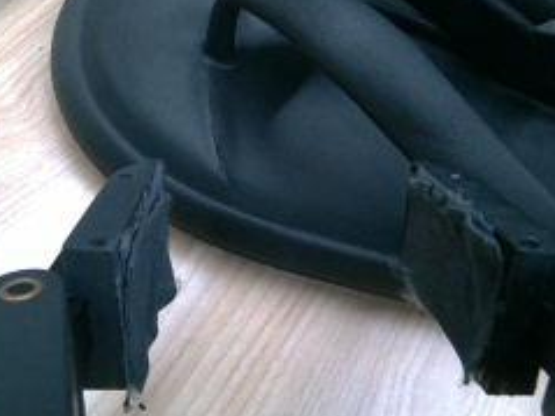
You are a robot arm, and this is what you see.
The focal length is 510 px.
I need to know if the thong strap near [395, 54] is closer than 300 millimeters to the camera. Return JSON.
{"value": true}
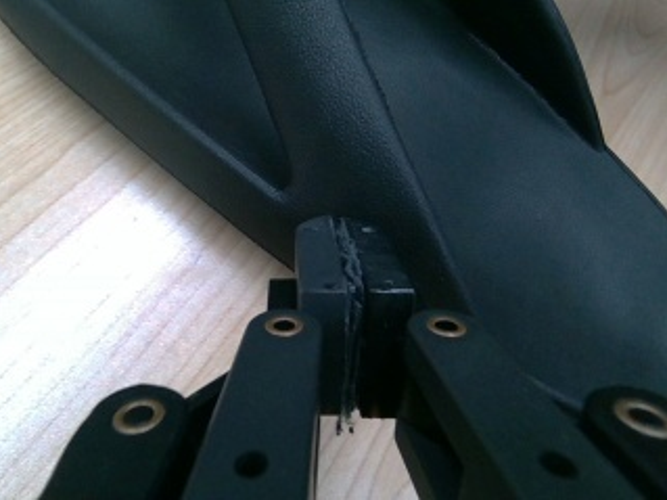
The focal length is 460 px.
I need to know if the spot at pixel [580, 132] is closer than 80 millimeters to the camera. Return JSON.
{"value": false}
